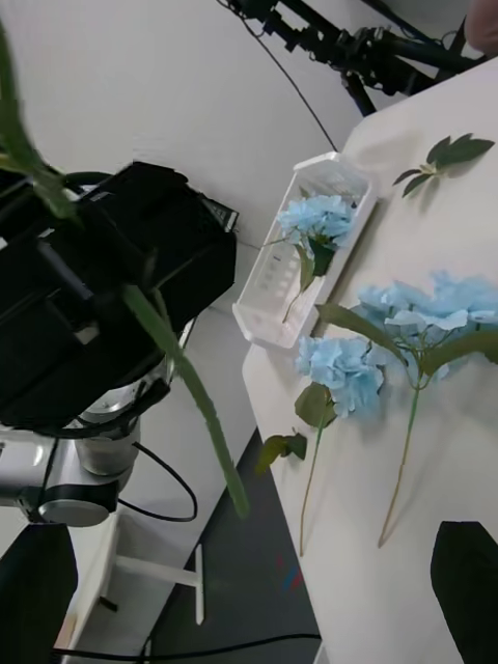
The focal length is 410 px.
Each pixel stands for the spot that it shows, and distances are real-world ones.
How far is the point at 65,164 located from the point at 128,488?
216.6 centimetres

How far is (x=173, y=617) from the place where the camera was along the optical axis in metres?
3.138

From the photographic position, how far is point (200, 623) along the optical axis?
2.652 m

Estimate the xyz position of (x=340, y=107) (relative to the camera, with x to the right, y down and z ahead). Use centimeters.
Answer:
(56.3, -131.2, 234.6)

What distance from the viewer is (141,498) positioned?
2.977 meters

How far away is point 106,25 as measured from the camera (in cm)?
201.4

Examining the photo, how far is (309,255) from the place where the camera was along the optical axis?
31.25 inches

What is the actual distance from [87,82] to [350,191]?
193.1 centimetres

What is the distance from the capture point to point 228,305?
8.448ft

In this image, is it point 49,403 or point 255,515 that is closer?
point 49,403

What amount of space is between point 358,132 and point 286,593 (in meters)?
1.950

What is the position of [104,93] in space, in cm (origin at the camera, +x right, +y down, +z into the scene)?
(-73.3, -126.2, 212.5)

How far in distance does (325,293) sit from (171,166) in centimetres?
186.6

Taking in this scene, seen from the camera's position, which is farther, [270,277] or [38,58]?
[38,58]

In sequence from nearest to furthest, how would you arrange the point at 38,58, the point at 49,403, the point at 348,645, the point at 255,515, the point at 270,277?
1. the point at 49,403
2. the point at 348,645
3. the point at 270,277
4. the point at 38,58
5. the point at 255,515

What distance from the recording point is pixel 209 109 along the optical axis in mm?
2219

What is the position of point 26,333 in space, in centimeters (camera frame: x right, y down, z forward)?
(-7.9, 0.0, 14.7)

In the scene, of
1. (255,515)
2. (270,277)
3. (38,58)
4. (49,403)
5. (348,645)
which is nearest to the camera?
(49,403)

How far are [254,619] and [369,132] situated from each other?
2.273 m

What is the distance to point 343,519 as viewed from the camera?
19.69 inches

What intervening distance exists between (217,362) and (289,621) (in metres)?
1.467

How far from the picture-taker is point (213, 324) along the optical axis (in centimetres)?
259.7

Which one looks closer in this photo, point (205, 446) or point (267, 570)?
point (267, 570)
